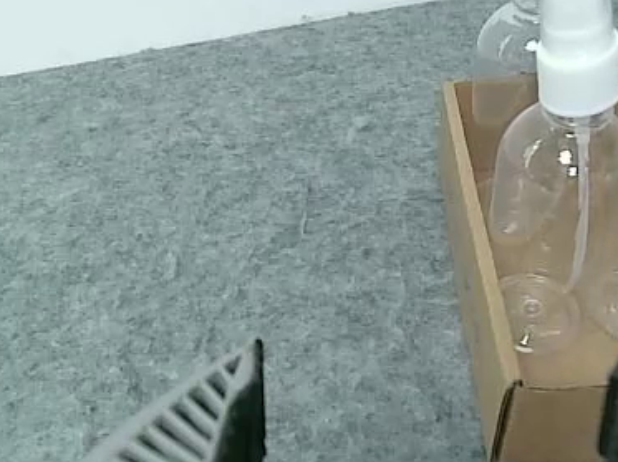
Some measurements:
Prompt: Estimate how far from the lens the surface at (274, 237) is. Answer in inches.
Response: 15 in

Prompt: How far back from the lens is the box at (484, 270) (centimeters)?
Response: 28 cm

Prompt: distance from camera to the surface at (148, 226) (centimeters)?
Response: 41 cm

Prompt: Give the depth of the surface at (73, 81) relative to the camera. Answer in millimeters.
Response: 520 mm

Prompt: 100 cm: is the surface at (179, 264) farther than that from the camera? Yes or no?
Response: no

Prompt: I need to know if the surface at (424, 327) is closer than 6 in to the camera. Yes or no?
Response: no

